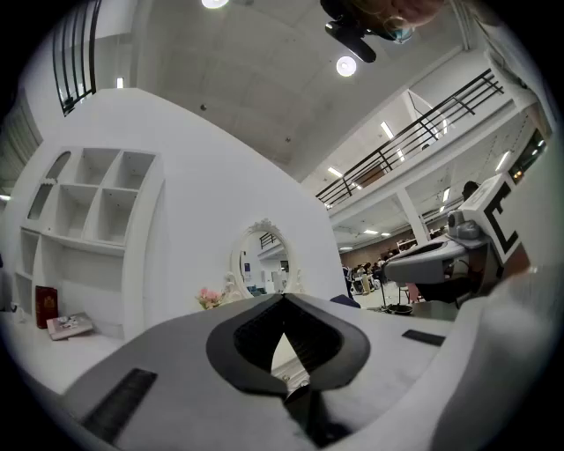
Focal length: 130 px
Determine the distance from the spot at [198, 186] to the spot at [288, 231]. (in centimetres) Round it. I'd say 92 centimetres.
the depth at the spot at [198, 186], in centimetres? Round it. 98 centimetres, roughly.
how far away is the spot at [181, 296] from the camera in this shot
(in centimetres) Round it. About 64 centimetres from the camera.
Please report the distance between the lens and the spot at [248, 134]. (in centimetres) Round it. 406 centimetres from the camera.
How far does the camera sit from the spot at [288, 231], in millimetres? It's about 1326 millimetres away.
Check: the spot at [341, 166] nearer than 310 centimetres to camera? Nope.
